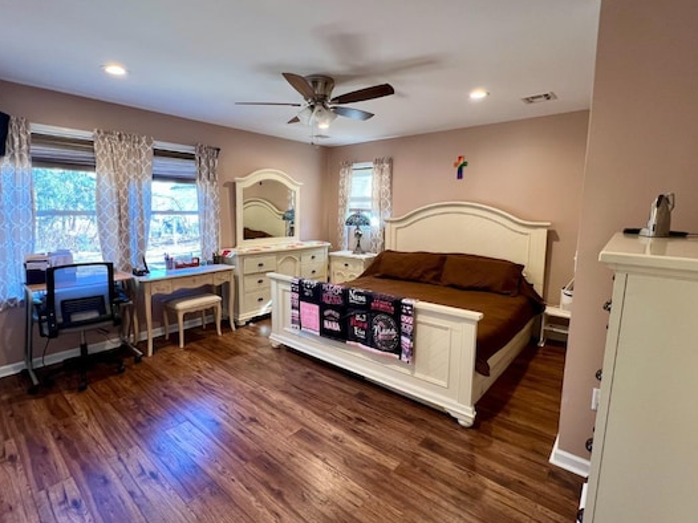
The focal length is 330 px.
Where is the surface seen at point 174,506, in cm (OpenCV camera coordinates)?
(-84, 117, 162)

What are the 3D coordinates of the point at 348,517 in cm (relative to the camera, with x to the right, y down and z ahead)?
(-1, 118, 159)

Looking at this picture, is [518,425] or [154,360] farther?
[154,360]

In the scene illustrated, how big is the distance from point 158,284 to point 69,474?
1662 mm

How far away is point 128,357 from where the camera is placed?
313cm

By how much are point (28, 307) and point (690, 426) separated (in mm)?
3951

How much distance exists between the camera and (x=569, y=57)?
2128 millimetres

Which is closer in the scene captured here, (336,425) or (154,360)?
(336,425)

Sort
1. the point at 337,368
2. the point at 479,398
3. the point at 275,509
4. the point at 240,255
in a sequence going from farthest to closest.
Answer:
1. the point at 240,255
2. the point at 337,368
3. the point at 479,398
4. the point at 275,509

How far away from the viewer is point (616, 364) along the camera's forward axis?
0.95 metres

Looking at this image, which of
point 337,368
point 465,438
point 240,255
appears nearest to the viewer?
point 465,438

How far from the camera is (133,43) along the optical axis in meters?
1.96

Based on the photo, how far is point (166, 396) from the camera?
2520 mm

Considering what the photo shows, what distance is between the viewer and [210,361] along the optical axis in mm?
3070

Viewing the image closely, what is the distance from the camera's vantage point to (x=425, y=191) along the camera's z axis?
171 inches

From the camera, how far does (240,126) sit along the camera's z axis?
13.1 ft

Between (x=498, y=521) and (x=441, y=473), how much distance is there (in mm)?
329

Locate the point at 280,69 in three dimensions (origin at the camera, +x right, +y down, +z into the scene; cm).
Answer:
(-49, -137, 233)

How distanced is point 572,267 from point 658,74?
92.9 inches

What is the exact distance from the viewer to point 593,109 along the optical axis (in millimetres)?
1632

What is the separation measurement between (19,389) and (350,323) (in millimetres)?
2611

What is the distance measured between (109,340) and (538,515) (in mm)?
3673

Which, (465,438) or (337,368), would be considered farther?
(337,368)
